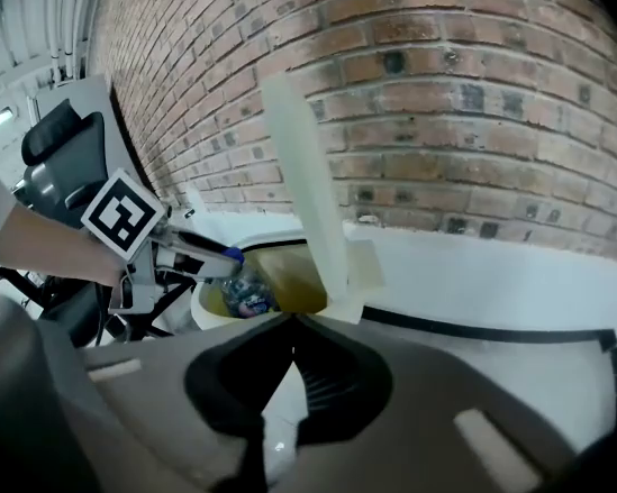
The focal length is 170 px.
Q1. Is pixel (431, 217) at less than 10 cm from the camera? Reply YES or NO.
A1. NO.

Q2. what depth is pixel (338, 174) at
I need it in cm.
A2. Its depth is about 34.8 cm.

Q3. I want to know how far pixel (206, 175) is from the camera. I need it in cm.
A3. 54.9 cm or so.

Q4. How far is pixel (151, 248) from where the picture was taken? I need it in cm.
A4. About 13.3 cm from the camera.

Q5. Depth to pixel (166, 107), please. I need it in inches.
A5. About 15.5 in from the camera.

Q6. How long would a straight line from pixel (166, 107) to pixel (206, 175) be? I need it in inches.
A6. Roughly 13.2 in.

